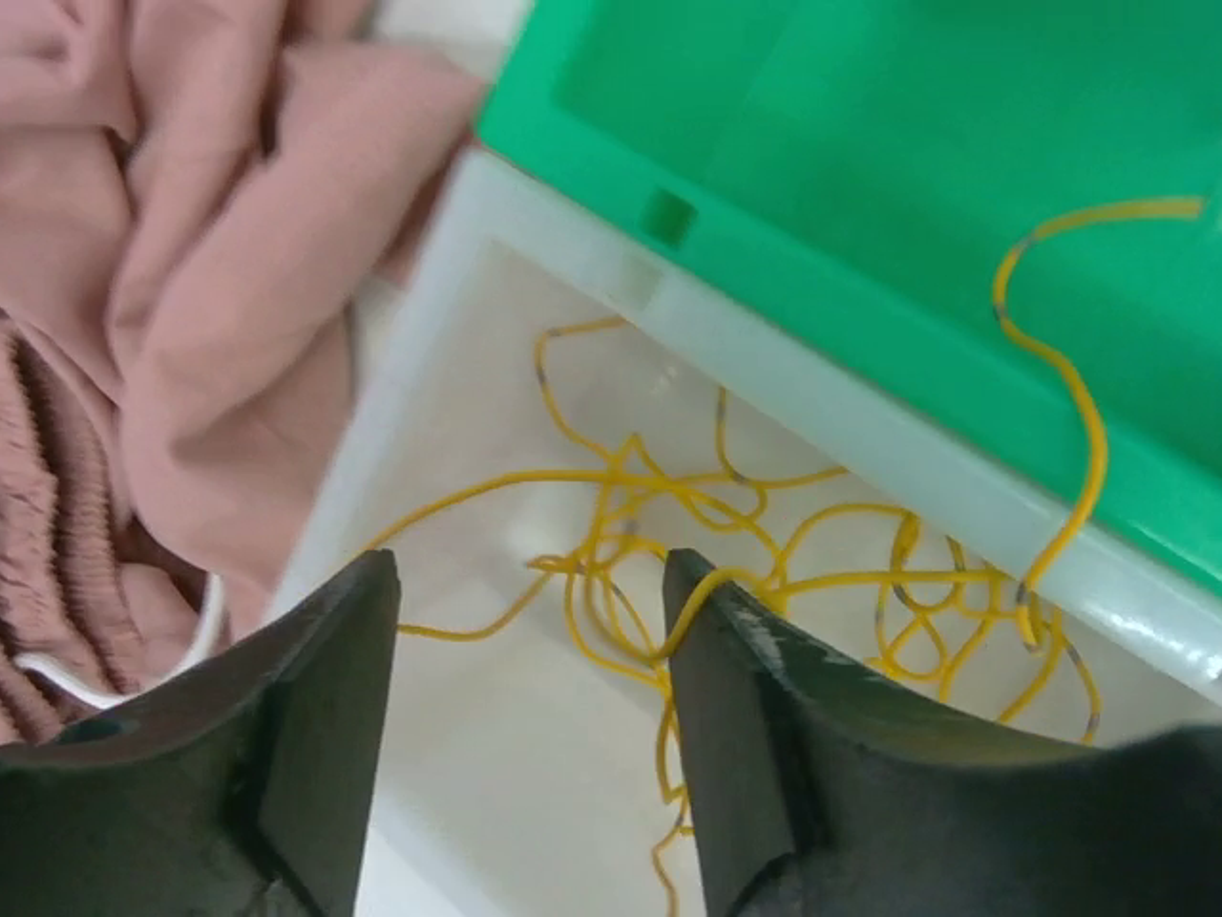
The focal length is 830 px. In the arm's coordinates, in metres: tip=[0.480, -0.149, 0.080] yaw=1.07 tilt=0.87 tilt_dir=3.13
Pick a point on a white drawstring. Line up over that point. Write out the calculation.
White drawstring: pixel (41, 663)
Spot straight below the gripper: (653, 505)
Error right in the picture: about -0.172 m
Error up in the picture: about -0.053 m
Picture right, in the arm's axes = (cos(yaw), sin(yaw)) = (cos(1.07), sin(1.07)) = (0.480, 0.877)
Picture up, in the arm's axes = (-sin(yaw), cos(yaw)) = (-0.877, 0.480)
Move = error right * picture right + error up * picture up = -0.172 * (0.480, 0.877) + (-0.053) * (-0.877, 0.480) = (-0.036, -0.176) m
Target = tip + move = (0.480, -0.149) + (-0.036, -0.176) = (0.444, -0.325) m
Distance to move = sqrt((-0.036)^2 + (-0.176)^2) = 0.180 m
Lined up already (within 0.02 m)? 0.180 >= 0.02, so no
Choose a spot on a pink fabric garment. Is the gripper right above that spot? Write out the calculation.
Pink fabric garment: pixel (113, 180)
Spot straight below the gripper: (653, 505)
Error right in the picture: about -0.146 m
Error up in the picture: about 0.086 m
Picture right, in the arm's axes = (cos(yaw), sin(yaw)) = (cos(1.07), sin(1.07)) = (0.480, 0.877)
Picture up, in the arm's axes = (-sin(yaw), cos(yaw)) = (-0.877, 0.480)
Move = error right * picture right + error up * picture up = -0.146 * (0.480, 0.877) + 0.086 * (-0.877, 0.480) = (-0.146, -0.087) m
Target = tip + move = (0.480, -0.149) + (-0.146, -0.087) = (0.334, -0.236) m
Distance to move = sqrt((-0.146)^2 + (-0.087)^2) = 0.170 m
Lined up (within 0.02 m)? 0.170 >= 0.02, so no
